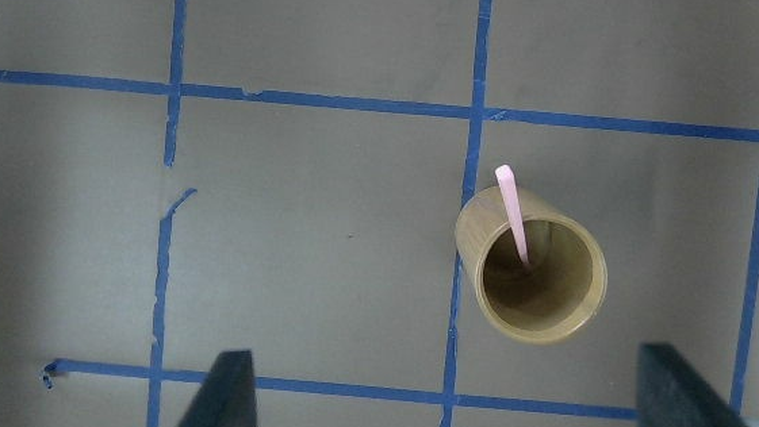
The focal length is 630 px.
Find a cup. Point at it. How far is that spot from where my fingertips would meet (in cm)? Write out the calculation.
Where the fingertips would meet: pixel (441, 360), depth ~ 16.0 cm
Cup: pixel (537, 306), depth ~ 43.2 cm
Forward = object depth - fingertip depth = 43.2 - 16.0 = 27.2 cm
Right of the fingertips ~ 8.6 cm
Down from the fingertips ~ 6.1 cm
Total distance = sqrt(forward**2 + right**2 + down**2) = sqrt(27.2**2 + 8.6**2 + 6.1**2) = 29.2 cm
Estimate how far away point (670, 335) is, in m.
0.51
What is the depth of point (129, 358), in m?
0.52
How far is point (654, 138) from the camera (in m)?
0.50
